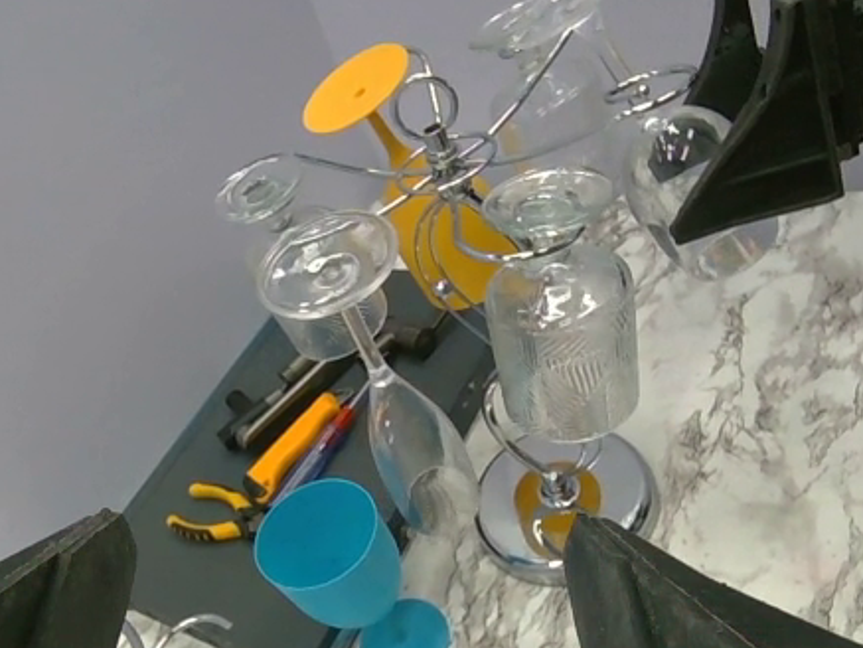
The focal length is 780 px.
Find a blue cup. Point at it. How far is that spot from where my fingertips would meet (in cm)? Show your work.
Where the fingertips would meet: at (346, 536), depth: about 14.9 cm
Blue cup: at (324, 548), depth: about 54.3 cm
Forward = object depth - fingertip depth = 54.3 - 14.9 = 39.4 cm
Right of the fingertips: about -3.3 cm
Down from the fingertips: about 5.8 cm
Distance = sqrt(forward^2 + right^2 + down^2) = sqrt(39.4^2 + (-3.3)^2 + 5.8^2) = 40.0 cm
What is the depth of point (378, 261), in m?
0.354
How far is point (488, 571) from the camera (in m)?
0.622
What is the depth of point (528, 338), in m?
0.344
